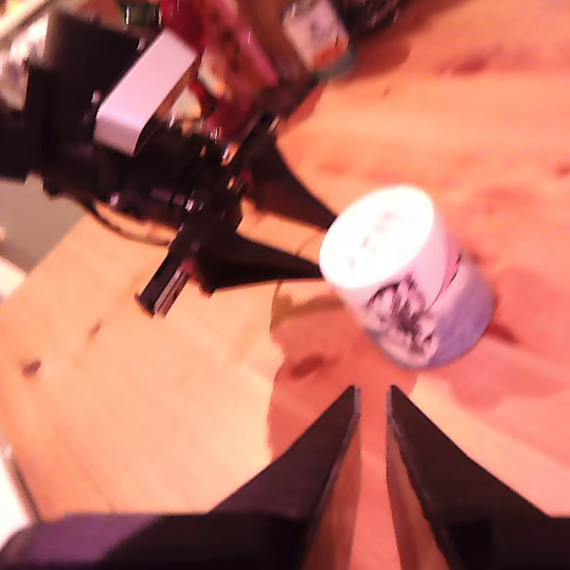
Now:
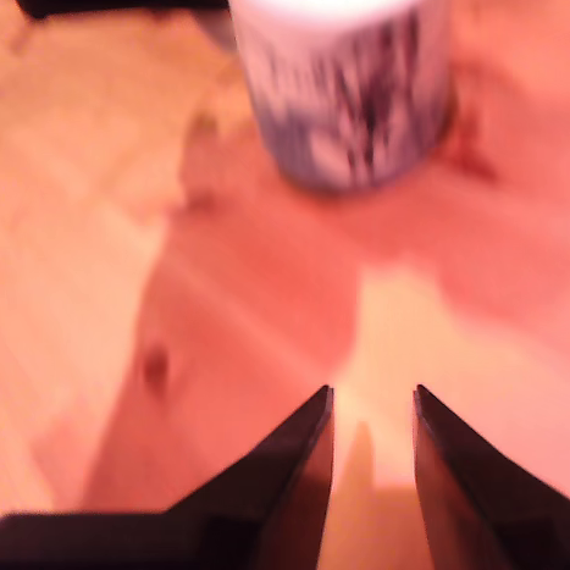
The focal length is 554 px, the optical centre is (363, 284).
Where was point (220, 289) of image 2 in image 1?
hidden
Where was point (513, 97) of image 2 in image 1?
[523, 278]
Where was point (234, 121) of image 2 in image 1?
[329, 298]
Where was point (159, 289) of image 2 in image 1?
[294, 431]
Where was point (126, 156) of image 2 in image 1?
[254, 327]
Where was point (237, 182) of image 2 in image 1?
[337, 347]
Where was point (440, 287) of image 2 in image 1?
[485, 425]
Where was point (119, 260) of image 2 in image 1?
[262, 410]
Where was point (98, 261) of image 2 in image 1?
[247, 411]
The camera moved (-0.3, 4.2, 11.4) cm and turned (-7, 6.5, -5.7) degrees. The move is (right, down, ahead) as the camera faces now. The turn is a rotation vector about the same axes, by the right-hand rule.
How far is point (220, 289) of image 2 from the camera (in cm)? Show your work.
In image 1: hidden, so can't triangulate
Depth ≈ 23.3 cm
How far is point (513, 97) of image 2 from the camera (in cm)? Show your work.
In image 1: (523, 278)
Lens distortion: small
Without the rotation = (523, 278) rotated by (7, -6.5, 5.7) degrees = (461, 224)
Disparity in y = 224 − 97 = 127 px
Pixels from centre = 224 − 284 = -60 px
Depth = (focal length × move down − pixels from centre × move ahead) ÷ disparity = (554 × 4.2 − (-60) × 11.4) ÷ 127 = (2326.8 − (-684)) ÷ 127 = 3010.8 ÷ 127 = 23.7 cm
